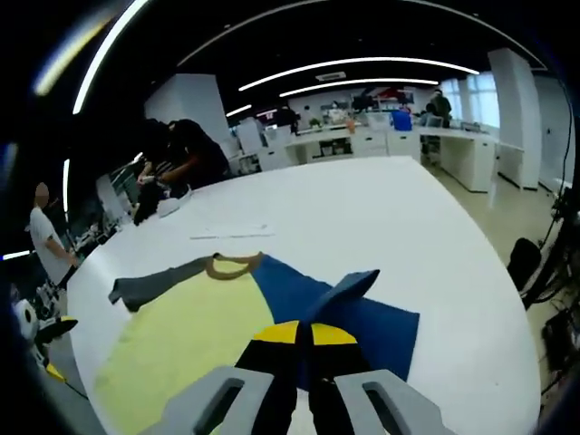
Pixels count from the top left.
the spot at pixel (x=148, y=222) rearward offset from the spot at pixel (x=392, y=284)	644 millimeters.
real distance the spot at pixel (x=341, y=156) to the spot at pixel (x=148, y=222)	3853 millimeters.
lens-to-spot at pixel (x=407, y=120) distance	1632 millimeters.
est. distance the spot at pixel (x=392, y=284) to the spot at pixel (x=232, y=270)	268 millimeters.
